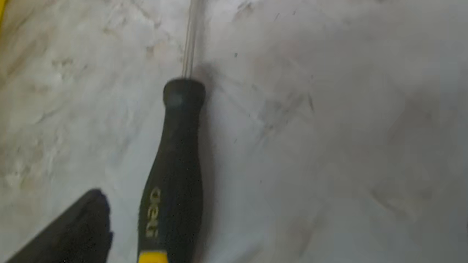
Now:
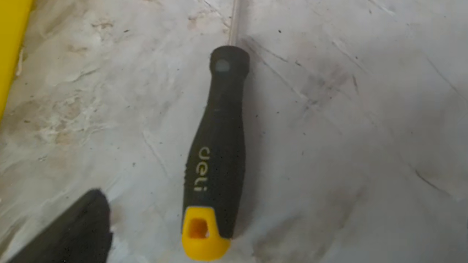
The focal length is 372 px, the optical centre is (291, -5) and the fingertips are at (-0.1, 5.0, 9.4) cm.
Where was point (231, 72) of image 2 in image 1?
[184, 106]
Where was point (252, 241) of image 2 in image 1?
out of view
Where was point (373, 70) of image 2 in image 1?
[329, 89]
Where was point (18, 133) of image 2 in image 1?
out of view
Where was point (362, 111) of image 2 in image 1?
[318, 133]
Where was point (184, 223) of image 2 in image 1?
out of view
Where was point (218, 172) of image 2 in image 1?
[169, 214]
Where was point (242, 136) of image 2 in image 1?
[198, 170]
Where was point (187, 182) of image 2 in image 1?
[140, 226]
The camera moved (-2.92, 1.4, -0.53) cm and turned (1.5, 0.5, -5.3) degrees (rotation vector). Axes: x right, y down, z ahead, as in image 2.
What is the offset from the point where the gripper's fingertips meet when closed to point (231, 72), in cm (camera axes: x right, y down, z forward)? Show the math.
Match in image 1: (184, 106)
Lens distortion: small
Corrected for the turn = (184, 106) rotated by (-1.5, -0.5, 5.3) degrees = (169, 106)
Parallax in x = 169 - 231 = -62 px
Pixels from centre = 169 - 291 = -122 px
Depth = (focal length · move right - pixels from centre · move ahead) / parallax = (372 · (-2.92) - (-122) · (-0.53)) / (-62) = (-1086.24 - 64.66) / (-62) = -1150.9 / (-62) = 18.6 cm
Right of the camera ≈ -3.0 cm
Down from the camera ≈ 3.6 cm
From the fingertips = (right, down, depth) - fingertips = (-3.0, 3.6, 18.6) - (-0.1, 5.0, 9.4) = (-2.9, -1.4, 9.2) cm
Between the fingers? no
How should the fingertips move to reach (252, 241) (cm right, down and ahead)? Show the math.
Match in image 1: out of view, so can't triangulate
Estimated depth ≈ 16.6 cm
Right of the camera ≈ -1.7 cm
Down from the camera ≈ 10.3 cm
From the fingertips = (right, down, depth) - fingertips = (-1.7, 10.3, 16.6) - (-0.1, 5.0, 9.4) = (-1.6, 5.3, 7.2) cm
Between the fingers? no
